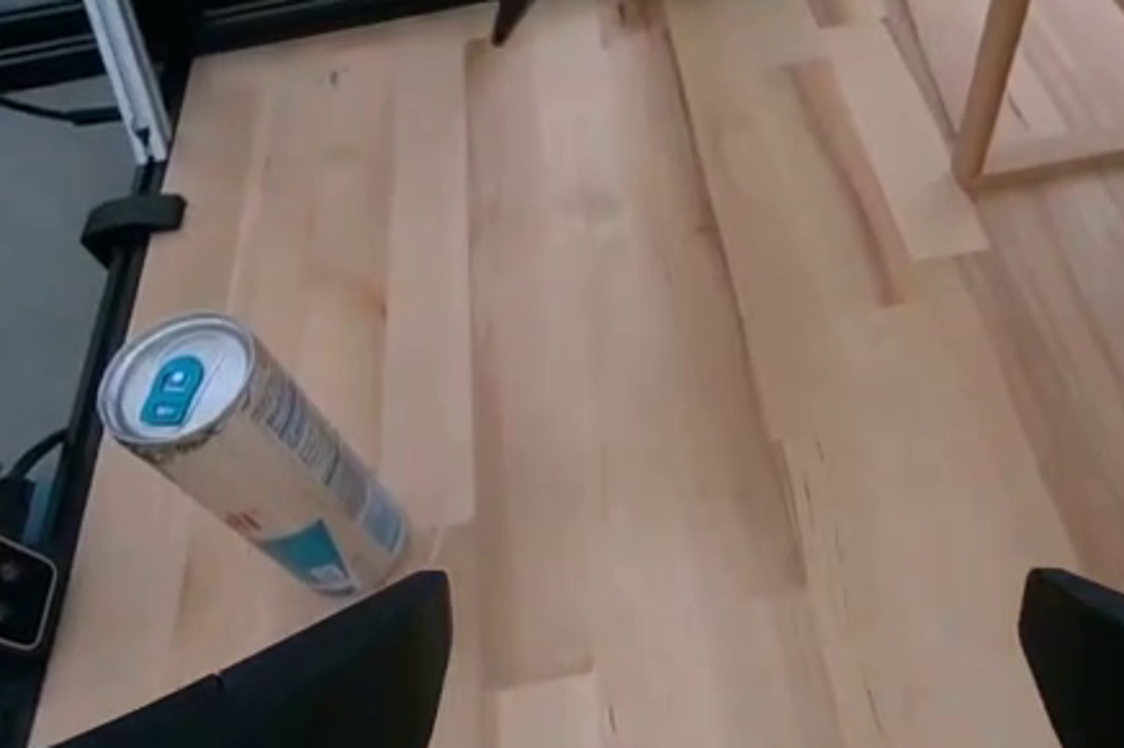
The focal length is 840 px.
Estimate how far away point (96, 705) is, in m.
0.352
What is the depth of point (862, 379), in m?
0.397
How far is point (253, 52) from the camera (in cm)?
58.8
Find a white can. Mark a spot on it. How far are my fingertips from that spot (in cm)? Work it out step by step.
Where the fingertips would meet: at (747, 600), depth ~ 10.9 cm
White can: at (201, 402), depth ~ 25.8 cm
Ahead = object depth - fingertip depth = 25.8 - 10.9 = 14.9 cm
Right of the fingertips ~ -15.5 cm
Down from the fingertips ~ -3.6 cm
Total distance = sqrt(ahead**2 + right**2 + down**2) = sqrt(14.9**2 + (-15.5)**2 + (-3.6)**2) = 21.8 cm
